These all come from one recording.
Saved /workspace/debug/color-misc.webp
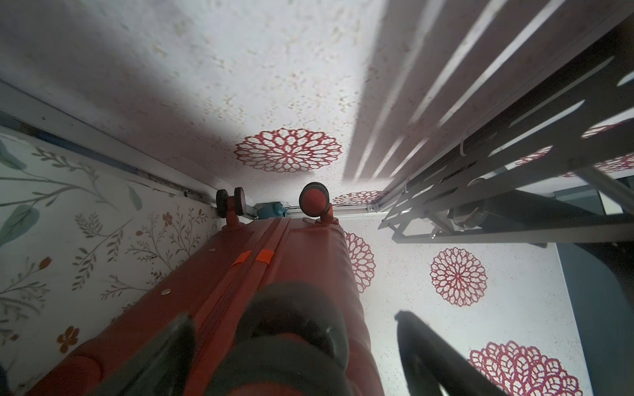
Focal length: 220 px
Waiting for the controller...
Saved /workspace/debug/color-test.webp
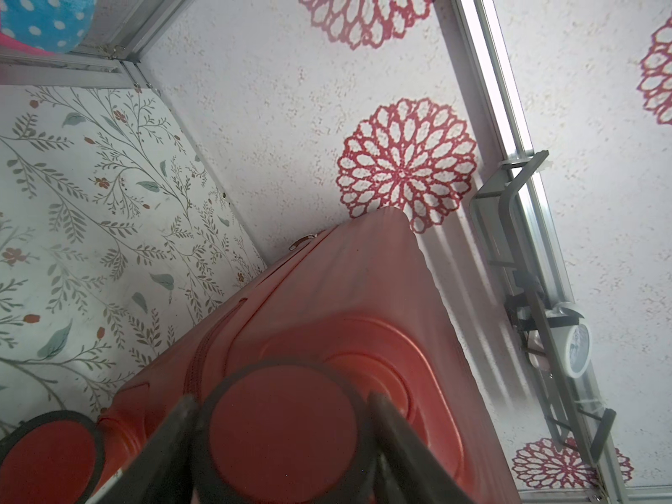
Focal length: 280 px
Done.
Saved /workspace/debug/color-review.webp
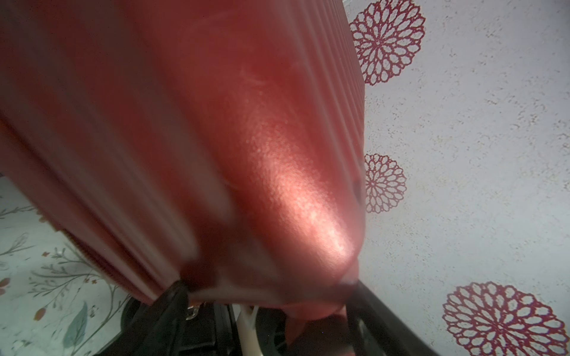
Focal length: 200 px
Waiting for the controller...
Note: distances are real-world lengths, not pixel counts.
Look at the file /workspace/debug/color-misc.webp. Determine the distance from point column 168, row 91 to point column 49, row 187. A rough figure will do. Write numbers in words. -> Five inches.
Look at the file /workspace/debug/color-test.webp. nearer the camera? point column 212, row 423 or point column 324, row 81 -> Point column 212, row 423.
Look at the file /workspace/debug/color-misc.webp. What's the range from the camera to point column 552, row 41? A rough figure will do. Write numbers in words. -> Six inches.
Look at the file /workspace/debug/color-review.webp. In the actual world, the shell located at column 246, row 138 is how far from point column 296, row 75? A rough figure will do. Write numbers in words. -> One inch.
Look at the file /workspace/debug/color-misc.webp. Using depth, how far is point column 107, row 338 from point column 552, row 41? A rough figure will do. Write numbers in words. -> Sixteen inches.
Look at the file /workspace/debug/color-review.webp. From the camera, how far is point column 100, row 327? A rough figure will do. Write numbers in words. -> Seven inches.
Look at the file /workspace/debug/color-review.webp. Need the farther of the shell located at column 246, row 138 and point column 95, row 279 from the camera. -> Point column 95, row 279.
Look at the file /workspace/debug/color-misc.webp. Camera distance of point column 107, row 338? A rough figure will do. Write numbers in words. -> Eight inches.
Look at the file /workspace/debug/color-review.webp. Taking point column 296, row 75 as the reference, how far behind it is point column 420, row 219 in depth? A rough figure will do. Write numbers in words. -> Nineteen inches.
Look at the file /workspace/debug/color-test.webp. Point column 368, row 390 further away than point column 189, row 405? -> Yes.
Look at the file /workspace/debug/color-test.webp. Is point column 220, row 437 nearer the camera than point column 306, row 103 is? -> Yes.
